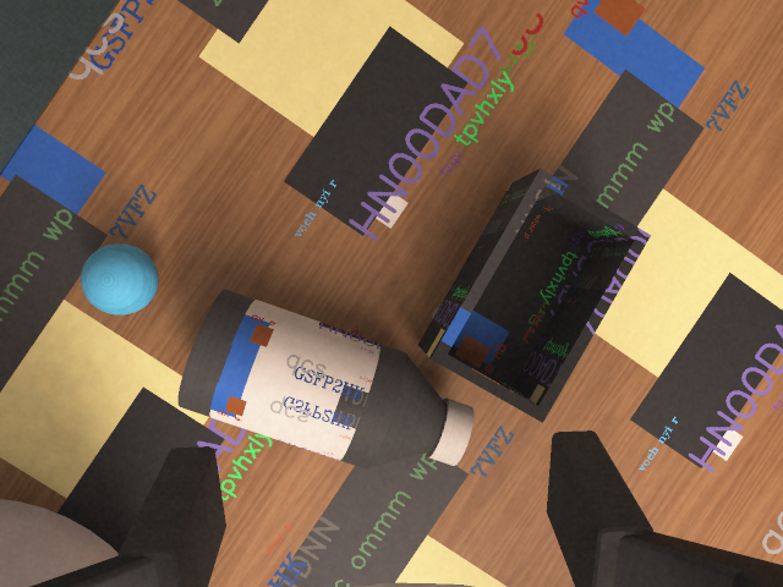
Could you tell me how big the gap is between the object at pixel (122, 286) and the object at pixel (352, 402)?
About 1.3 in
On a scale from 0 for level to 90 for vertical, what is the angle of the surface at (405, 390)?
About 45 degrees
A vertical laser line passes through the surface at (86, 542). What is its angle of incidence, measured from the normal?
About 75 degrees
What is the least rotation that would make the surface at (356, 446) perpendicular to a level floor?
About 58 degrees
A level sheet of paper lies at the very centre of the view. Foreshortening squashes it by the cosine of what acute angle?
About 5 degrees
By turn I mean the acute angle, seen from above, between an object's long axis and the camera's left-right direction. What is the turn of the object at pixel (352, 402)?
About 20 degrees
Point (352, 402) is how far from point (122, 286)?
About 4.7 in
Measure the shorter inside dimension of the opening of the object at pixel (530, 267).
About 1.9 in
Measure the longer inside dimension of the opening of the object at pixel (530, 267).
About 3.5 in
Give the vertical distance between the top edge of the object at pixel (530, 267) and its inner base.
About 1.8 in
